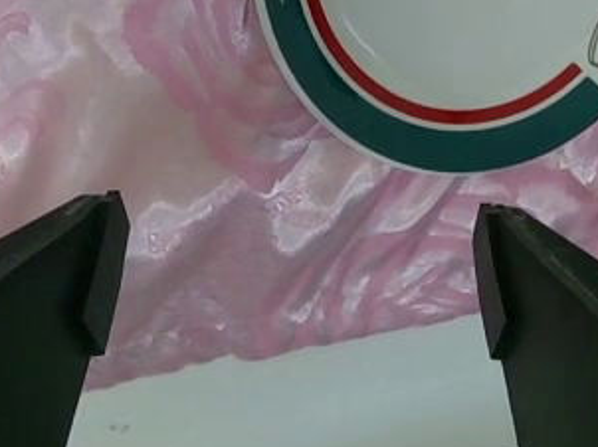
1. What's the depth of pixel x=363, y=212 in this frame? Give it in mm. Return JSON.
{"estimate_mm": 351}
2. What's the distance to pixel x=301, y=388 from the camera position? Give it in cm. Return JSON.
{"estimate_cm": 40.5}
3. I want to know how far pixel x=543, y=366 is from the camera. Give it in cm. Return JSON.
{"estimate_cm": 11.3}
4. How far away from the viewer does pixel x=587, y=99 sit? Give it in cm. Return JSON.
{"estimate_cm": 35.2}
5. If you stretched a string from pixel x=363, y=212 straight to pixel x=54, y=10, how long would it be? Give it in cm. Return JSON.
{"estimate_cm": 15.6}
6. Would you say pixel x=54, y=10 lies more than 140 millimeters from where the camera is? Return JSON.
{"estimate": true}
